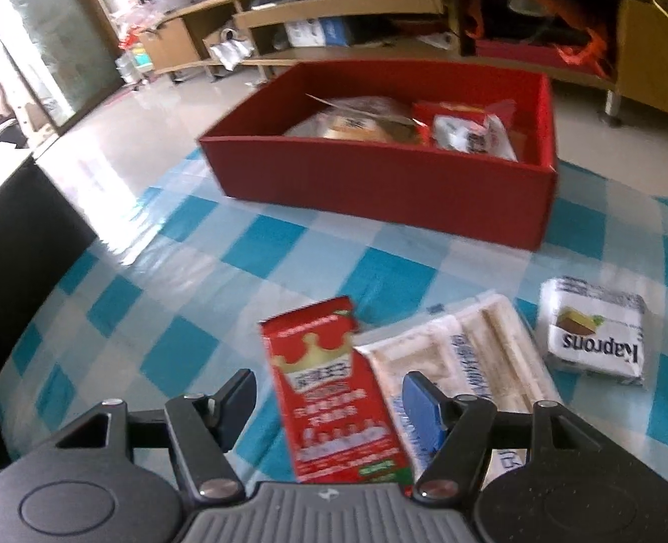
Next, the distance between the spot at pixel [335, 305] and the spot at pixel [344, 476]. [centimetres]
=> Approx. 10.7 cm
How far away from the viewer does the spot at pixel [335, 305] sit? [centimetres]
=> Approx. 23.9 cm
camera to the spot at pixel [572, 322] distance pls
[centimetres]
=> Approx. 18.2 cm
The spot at pixel [46, 317] is further than the spot at pixel [590, 225] by how much? [centimetres]
=> Approx. 9.5 cm
The spot at pixel [344, 476] vs the spot at pixel [251, 142]: is the first one farther from the camera?
=> Nope
How much is the distance from the spot at pixel [587, 320] to the spot at pixel [251, 142]? [centimetres]
=> Approx. 26.4 cm
